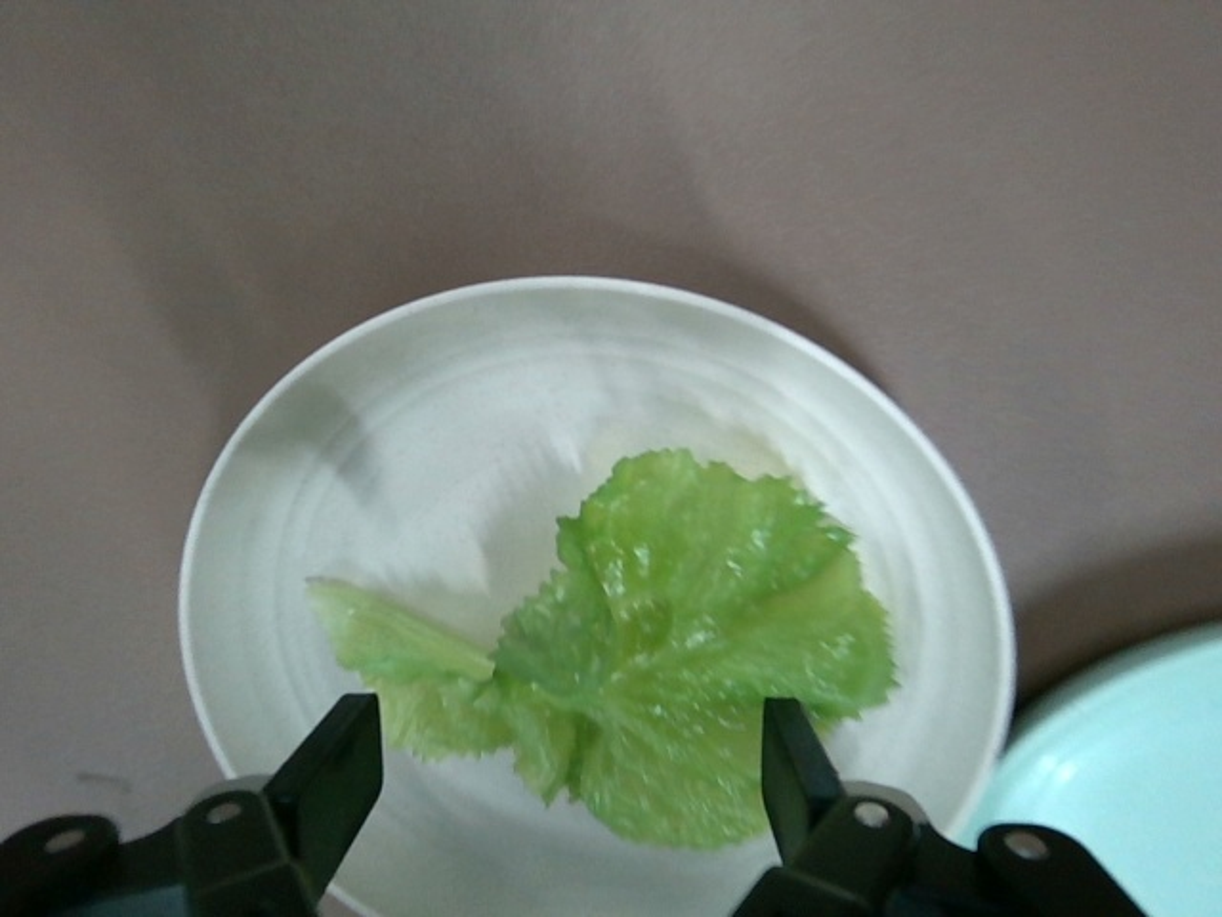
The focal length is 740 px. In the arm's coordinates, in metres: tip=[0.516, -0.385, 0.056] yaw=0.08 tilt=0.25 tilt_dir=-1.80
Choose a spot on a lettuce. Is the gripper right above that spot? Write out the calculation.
Lettuce: at (669, 640)
Where the gripper would land: (594, 625)
Offset right in the image ≈ 0.022 m
Offset up in the image ≈ -0.006 m
Image right, in the arm's axes = (cos(yaw), sin(yaw)) = (cos(0.08), sin(0.08)) = (0.997, 0.080)
Image up, in the arm's axes = (-sin(yaw), cos(yaw)) = (-0.080, 0.997)
Move = offset right · image right + offset up · image up = 0.022 · (0.997, 0.080) + (-0.006) · (-0.080, 0.997) = (0.022, -0.004) m
New position = tip + move = (0.516, -0.385) + (0.022, -0.004) = (0.538, -0.389) m
Length of the move = √(0.022² + (-0.004)²) = 0.022 m
Lined up (within 0.02 m)? 0.022 ≥ 0.02, so no
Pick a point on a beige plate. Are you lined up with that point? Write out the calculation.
Beige plate: at (421, 421)
Where the gripper would land: (594, 625)
Offset right in the image ≈ -0.046 m
Offset up in the image ≈ 0.059 m
Image right, in the arm's axes = (cos(yaw), sin(yaw)) = (cos(0.08), sin(0.08)) = (0.997, 0.080)
Image up, in the arm's axes = (-sin(yaw), cos(yaw)) = (-0.080, 0.997)
Move = offset right · image right + offset up · image up = -0.046 · (0.997, 0.080) + 0.059 · (-0.080, 0.997) = (-0.051, 0.055) m
New position = tip + move = (0.516, -0.385) + (-0.051, 0.055) = (0.465, -0.330) m
Length of the move = √((-0.051)² + 0.055²) = 0.075 m
Lined up (within 0.02 m)? 0.075 ≥ 0.02, so no
